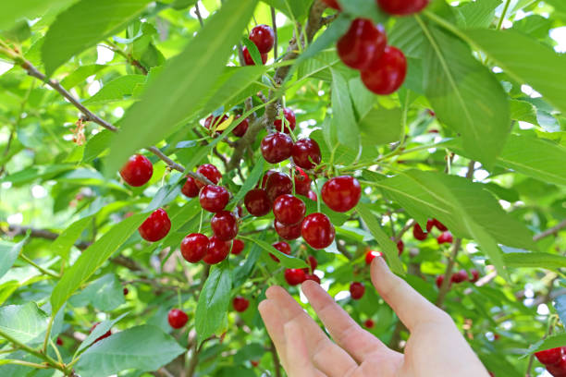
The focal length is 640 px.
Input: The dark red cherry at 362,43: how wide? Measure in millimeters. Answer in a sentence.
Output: In reality, the dark red cherry at 362,43 is 20 mm wide.
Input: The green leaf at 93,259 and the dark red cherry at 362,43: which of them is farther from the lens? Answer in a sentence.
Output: Of the green leaf at 93,259 and the dark red cherry at 362,43, the one sitting further away is the green leaf.
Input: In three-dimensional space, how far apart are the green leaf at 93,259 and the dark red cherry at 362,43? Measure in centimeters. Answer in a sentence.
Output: The vector from the green leaf at 93,259 to the dark red cherry at 362,43 has a length of 21.2 cm.
